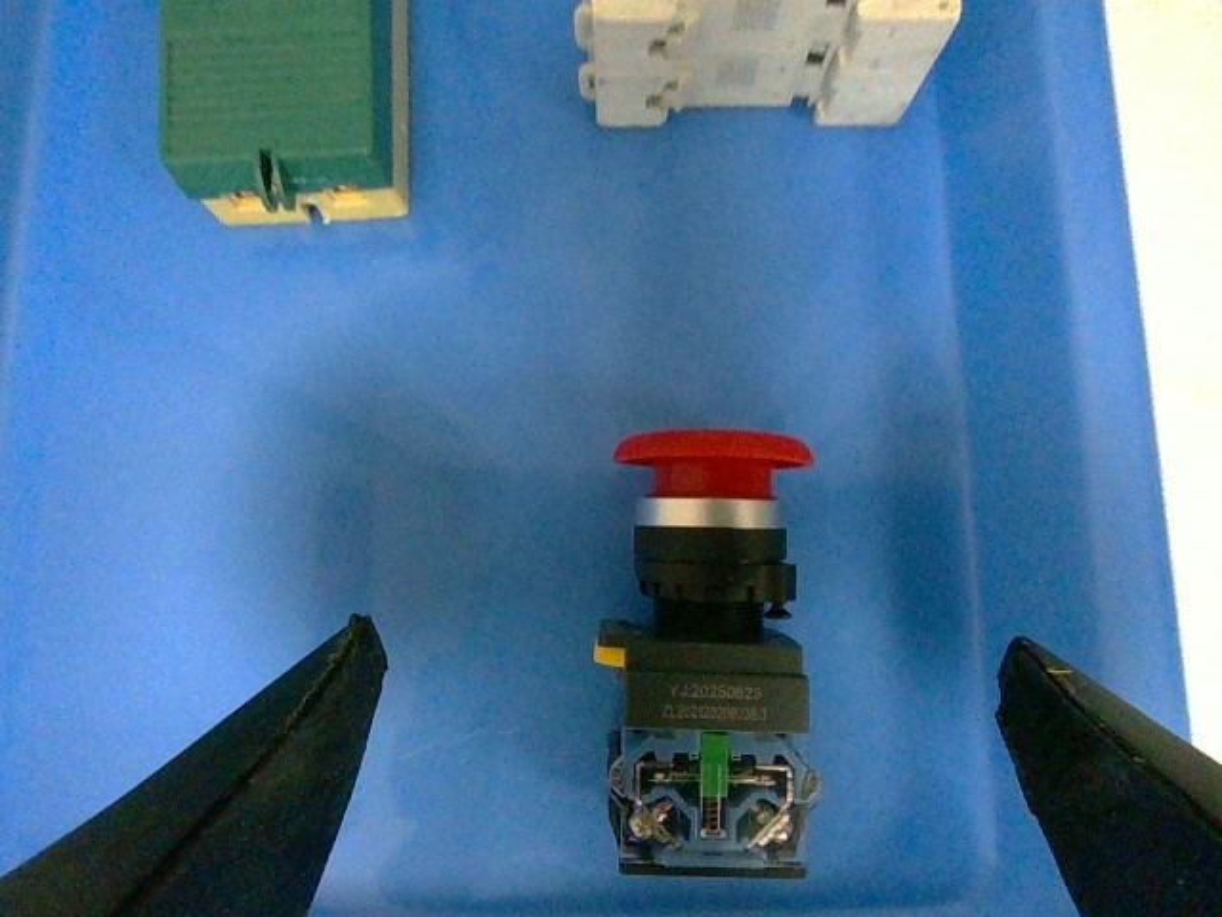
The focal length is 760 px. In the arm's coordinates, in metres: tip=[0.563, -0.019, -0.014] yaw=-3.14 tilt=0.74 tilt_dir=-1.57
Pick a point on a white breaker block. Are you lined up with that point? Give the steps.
White breaker block: pixel (764, 58)
Where the gripper would land, going straight down: (659, 633)
Error right in the picture: about 0.022 m
Error up in the picture: about 0.121 m
Picture right, in the arm's axes = (cos(yaw), sin(yaw)) = (cos(-3.14), sin(-3.14)) = (-1.000, -0.002)
Picture up, in the arm's axes = (-sin(yaw), cos(yaw)) = (0.002, -1.000)
Move = error right * picture right + error up * picture up = 0.022 * (-1.000, -0.002) + 0.121 * (0.002, -1.000) = (-0.022, -0.121) m
Target = tip + move = (0.563, -0.019) + (-0.022, -0.121) = (0.541, -0.140) m
Length of the move = sqrt((-0.022)^2 + (-0.121)^2) = 0.123 m
Lined up (within 0.02 m)? 0.123 >= 0.02, so no
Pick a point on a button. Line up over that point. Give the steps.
Button: pixel (709, 671)
Where the gripper would land, going straight down: (659, 633)
Error right in the picture: about 0.008 m
Error up in the picture: about -0.006 m
Picture right, in the arm's axes = (cos(yaw), sin(yaw)) = (cos(-3.14), sin(-3.14)) = (-1.000, -0.002)
Picture up, in the arm's axes = (-sin(yaw), cos(yaw)) = (0.002, -1.000)
Move = error right * picture right + error up * picture up = 0.008 * (-1.000, -0.002) + (-0.006) * (0.002, -1.000) = (-0.008, 0.006) m
Target = tip + move = (0.563, -0.019) + (-0.008, 0.006) = (0.555, -0.013) m
Length of the move = sqrt((-0.008)^2 + 0.006^2) = 0.010 m
Lined up to begin with (within 0.02 m)? 0.010 < 0.02, so yes
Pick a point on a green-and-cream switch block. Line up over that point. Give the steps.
Green-and-cream switch block: pixel (285, 107)
Where the gripper would land, going straight down: (659, 633)
Error right in the picture: about -0.076 m
Error up in the picture: about 0.102 m
Picture right, in the arm's axes = (cos(yaw), sin(yaw)) = (cos(-3.14), sin(-3.14)) = (-1.000, -0.002)
Picture up, in the arm's axes = (-sin(yaw), cos(yaw)) = (0.002, -1.000)
Move = error right * picture right + error up * picture up = -0.076 * (-1.000, -0.002) + 0.102 * (0.002, -1.000) = (0.076, -0.102) m
Target = tip + move = (0.563, -0.019) + (0.076, -0.102) = (0.639, -0.121) m
Length of the move = sqrt(0.076^2 + (-0.102)^2) = 0.127 m
Lined up to begin with (within 0.02 m)? 0.127 >= 0.02, so no
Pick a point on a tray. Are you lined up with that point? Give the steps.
Tray: pixel (476, 476)
Where the gripper would land, going straight down: (659, 633)
Error right in the picture: about -0.038 m
Error up in the picture: about 0.034 m
Picture right, in the arm's axes = (cos(yaw), sin(yaw)) = (cos(-3.14), sin(-3.14)) = (-1.000, -0.002)
Picture up, in the arm's axes = (-sin(yaw), cos(yaw)) = (0.002, -1.000)
Move = error right * picture right + error up * picture up = -0.038 * (-1.000, -0.002) + 0.034 * (0.002, -1.000) = (0.038, -0.034) m
Target = tip + move = (0.563, -0.019) + (0.038, -0.034) = (0.601, -0.053) m
Length of the move = sqrt(0.038^2 + (-0.034)^2) = 0.051 m
Lined up (within 0.02 m)? 0.051 >= 0.02, so no
